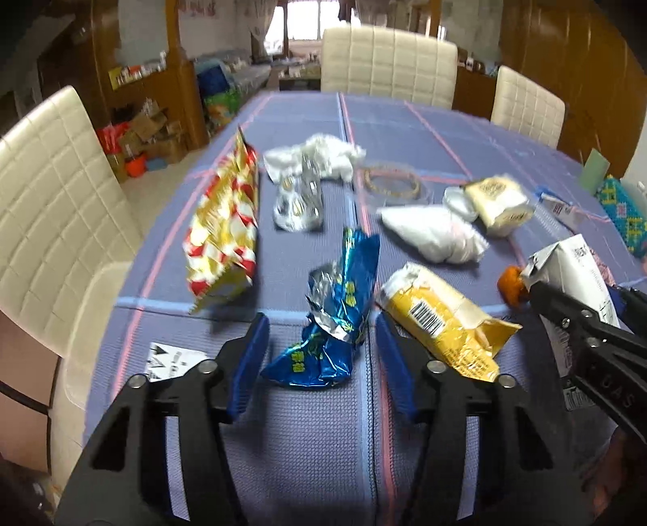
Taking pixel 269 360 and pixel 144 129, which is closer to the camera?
pixel 269 360

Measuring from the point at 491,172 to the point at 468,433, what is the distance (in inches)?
12.95

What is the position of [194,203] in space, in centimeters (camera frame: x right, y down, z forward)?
(-12.0, -5.3, 20.9)

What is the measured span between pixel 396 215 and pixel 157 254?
18.9 centimetres

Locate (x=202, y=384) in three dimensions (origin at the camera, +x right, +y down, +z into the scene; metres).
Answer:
(-0.038, 0.039, 0.065)

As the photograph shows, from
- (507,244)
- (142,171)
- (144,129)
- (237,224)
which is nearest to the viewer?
(237,224)

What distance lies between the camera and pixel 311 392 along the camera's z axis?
0.375 feet

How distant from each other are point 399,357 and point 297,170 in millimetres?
199

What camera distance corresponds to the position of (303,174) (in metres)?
0.199

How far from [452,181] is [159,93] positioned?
7.714 ft

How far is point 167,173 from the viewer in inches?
66.86

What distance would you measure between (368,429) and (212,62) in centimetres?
295.4

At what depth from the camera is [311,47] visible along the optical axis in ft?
13.352

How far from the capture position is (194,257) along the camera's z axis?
0.145 metres

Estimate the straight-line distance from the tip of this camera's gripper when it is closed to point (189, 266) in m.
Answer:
0.087

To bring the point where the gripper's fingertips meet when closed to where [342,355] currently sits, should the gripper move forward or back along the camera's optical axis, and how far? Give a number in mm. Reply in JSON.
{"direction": "back", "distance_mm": 20}

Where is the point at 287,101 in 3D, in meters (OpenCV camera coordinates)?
(-0.071, -0.319, 0.427)

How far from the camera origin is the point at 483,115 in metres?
1.526

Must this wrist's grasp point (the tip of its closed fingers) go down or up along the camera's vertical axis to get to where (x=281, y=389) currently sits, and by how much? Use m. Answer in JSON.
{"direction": "down", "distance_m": 0.031}

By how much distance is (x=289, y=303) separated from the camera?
14.8cm

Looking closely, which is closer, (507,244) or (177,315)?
(177,315)

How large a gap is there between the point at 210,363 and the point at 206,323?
69mm

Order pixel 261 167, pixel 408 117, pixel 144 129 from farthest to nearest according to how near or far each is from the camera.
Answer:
1. pixel 144 129
2. pixel 408 117
3. pixel 261 167

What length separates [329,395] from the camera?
114mm

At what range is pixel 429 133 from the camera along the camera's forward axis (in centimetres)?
34.3

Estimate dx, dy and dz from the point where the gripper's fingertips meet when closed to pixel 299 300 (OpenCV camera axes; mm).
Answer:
(-14, -10, 19)

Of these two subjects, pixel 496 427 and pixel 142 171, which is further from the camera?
pixel 142 171
